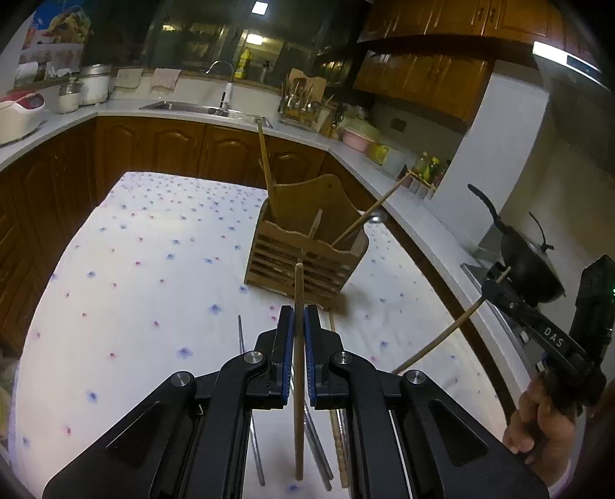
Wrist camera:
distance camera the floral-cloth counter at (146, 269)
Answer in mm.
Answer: 304 millimeters.
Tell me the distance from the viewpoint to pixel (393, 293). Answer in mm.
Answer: 455 millimeters.
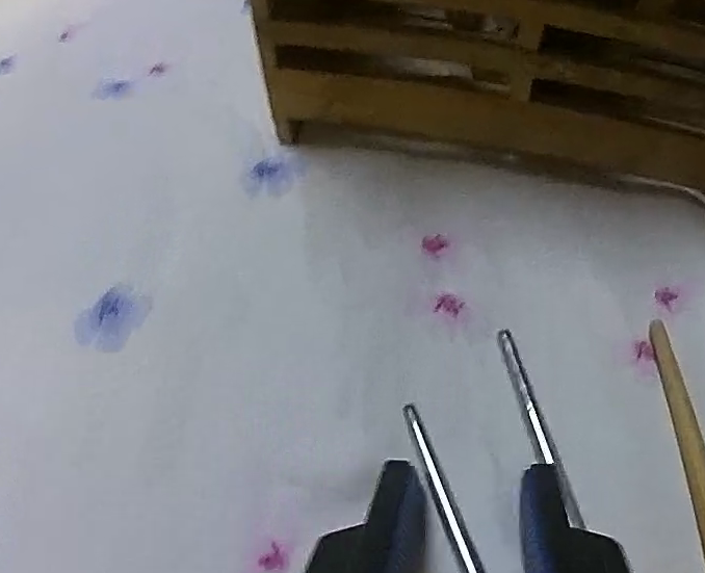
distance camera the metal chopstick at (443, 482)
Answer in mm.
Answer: 124 millimeters.
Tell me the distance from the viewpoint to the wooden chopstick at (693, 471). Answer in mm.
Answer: 118 millimeters.
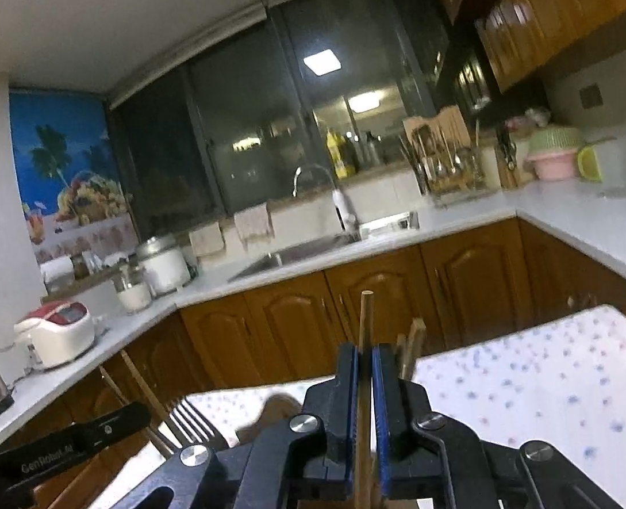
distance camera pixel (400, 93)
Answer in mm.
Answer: 1686 millimeters.
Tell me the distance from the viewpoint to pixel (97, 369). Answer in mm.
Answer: 1003 millimeters.
